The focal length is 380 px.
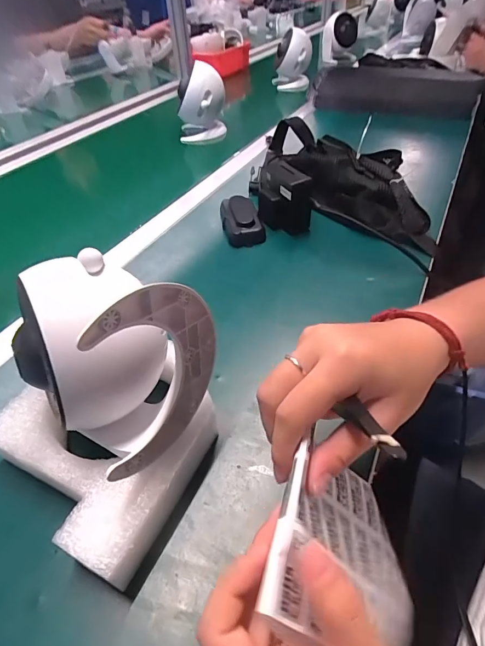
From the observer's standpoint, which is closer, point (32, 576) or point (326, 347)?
point (326, 347)

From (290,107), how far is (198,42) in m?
0.374

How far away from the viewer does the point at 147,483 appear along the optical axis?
0.783 ft

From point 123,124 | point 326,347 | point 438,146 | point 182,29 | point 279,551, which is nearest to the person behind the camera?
point 279,551

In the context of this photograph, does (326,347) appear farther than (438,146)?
No

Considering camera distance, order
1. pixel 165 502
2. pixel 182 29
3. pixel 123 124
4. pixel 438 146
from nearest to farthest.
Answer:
1. pixel 165 502
2. pixel 438 146
3. pixel 123 124
4. pixel 182 29

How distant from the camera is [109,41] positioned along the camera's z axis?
136.0 centimetres

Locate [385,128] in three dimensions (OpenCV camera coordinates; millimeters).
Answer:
(297, -404, 795)

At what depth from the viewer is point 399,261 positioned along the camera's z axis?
17.31 inches

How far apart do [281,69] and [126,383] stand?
1198mm

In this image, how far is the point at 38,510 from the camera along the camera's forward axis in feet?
0.879

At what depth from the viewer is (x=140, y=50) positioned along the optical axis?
56.61 inches

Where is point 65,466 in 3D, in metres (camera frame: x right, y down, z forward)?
(-0.118, 0.096, 0.249)

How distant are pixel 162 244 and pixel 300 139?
34.0 centimetres

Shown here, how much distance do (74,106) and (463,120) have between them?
1.249 metres

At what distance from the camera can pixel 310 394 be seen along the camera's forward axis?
0.639 ft

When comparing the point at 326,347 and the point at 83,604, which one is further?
the point at 83,604

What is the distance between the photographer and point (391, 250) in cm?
44.3

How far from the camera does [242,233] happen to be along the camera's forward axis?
49.3cm

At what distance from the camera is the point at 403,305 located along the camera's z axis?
454 millimetres

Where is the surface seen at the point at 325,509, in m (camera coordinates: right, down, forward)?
(0.046, 0.104, 0.211)

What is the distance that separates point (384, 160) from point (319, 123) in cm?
43.5

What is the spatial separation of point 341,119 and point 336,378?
885 millimetres
